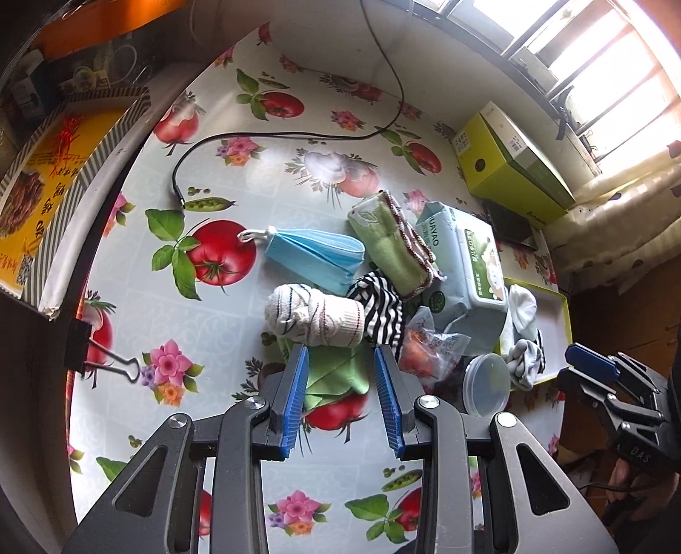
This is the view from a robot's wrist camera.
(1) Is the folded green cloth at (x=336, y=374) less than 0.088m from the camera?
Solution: no
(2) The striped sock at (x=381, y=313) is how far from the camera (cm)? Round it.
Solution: 23cm
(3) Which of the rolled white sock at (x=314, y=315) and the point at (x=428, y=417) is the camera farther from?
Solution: the rolled white sock at (x=314, y=315)
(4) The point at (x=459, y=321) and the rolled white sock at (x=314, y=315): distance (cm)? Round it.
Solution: 15cm
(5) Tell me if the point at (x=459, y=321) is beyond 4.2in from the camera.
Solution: yes
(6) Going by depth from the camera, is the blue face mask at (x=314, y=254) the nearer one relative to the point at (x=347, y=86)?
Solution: yes
